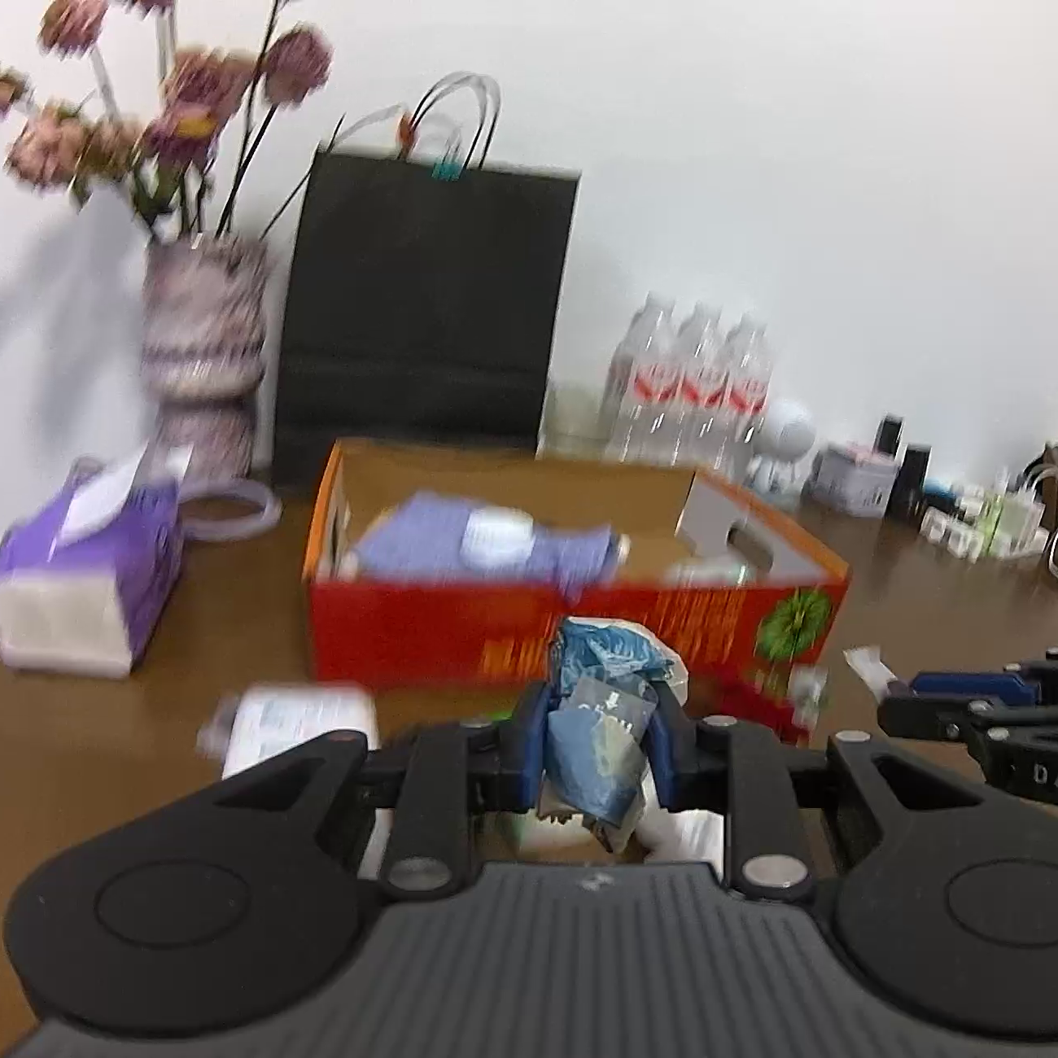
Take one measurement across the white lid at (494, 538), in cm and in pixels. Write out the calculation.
True span ≈ 3.9 cm
Endpoints: (463, 537), (533, 540)
Apparent span = √((533 - 463)² + (540 - 537)²) = 70 px
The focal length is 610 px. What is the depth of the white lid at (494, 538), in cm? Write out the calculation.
Depth = focal length · true span / apparent span = 610 · 3.9 / 70 = 34.0 cm
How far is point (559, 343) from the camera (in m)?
0.675
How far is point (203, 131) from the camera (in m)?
0.302
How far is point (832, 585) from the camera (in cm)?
37.7
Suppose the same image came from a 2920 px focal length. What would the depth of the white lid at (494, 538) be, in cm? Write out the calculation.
Depth = focal length · true span / apparent span = 2920 · 3.9 / 70 = 162.7 cm
